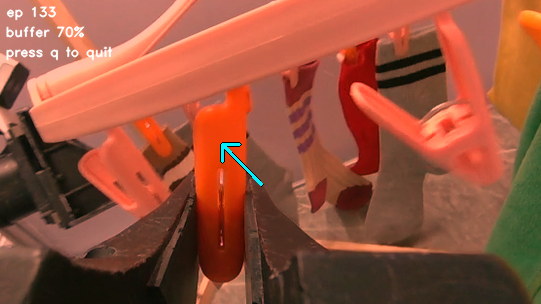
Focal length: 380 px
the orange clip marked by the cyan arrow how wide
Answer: 1.6 cm.
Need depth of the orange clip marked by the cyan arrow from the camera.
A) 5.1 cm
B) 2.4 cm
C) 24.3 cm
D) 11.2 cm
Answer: D)
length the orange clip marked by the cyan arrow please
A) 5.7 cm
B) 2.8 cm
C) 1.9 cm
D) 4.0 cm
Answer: A)
